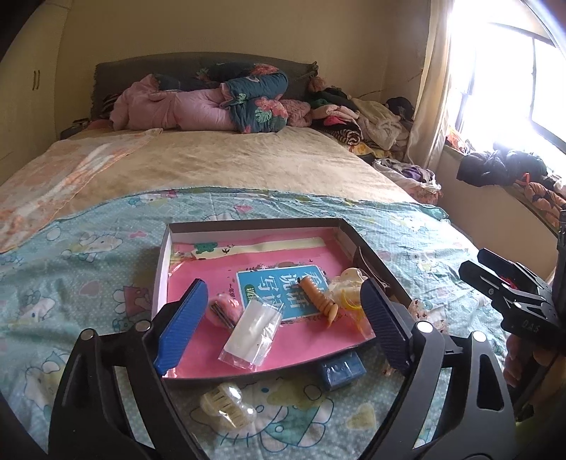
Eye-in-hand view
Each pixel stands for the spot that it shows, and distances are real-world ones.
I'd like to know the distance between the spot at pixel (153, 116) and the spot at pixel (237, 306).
1.214 m.
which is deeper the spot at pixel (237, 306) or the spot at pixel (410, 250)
The spot at pixel (410, 250).
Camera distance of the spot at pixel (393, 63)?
1.746 m.
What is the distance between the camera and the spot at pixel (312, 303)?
0.264 m.
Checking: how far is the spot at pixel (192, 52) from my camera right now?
1.435 m.
